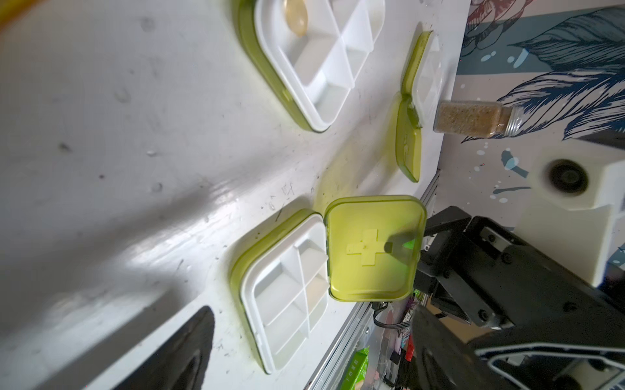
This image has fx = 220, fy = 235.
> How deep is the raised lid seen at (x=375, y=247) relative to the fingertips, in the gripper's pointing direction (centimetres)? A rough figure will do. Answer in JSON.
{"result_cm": 6}
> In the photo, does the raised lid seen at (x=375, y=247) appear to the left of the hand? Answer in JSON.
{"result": false}
